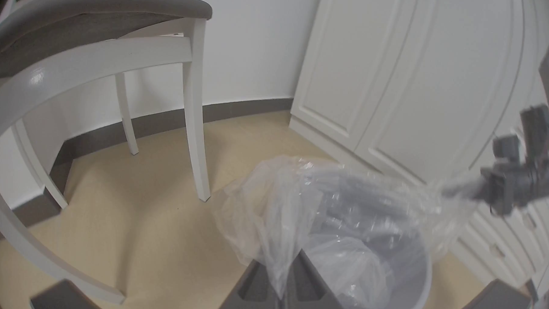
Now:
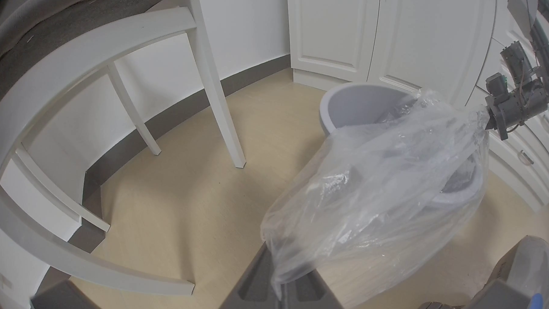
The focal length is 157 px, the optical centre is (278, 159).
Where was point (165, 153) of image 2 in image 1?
[141, 156]
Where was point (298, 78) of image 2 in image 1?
[293, 125]
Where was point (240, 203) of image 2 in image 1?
[190, 236]
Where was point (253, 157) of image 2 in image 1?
[219, 193]
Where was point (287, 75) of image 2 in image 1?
[284, 118]
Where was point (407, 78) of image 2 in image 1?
[395, 156]
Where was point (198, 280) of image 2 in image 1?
[129, 294]
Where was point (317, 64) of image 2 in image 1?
[314, 118]
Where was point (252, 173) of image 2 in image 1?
[212, 210]
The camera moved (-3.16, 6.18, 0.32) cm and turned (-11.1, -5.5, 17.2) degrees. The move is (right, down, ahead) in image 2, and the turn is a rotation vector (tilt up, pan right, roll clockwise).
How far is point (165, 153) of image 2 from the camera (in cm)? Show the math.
In image 1: (141, 156)
Lens distortion: too large to triangulate
Depth by eye: about 51.6 cm
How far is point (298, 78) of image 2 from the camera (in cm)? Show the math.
In image 1: (293, 125)
Lens distortion: too large to triangulate
Depth by eye: about 79.7 cm
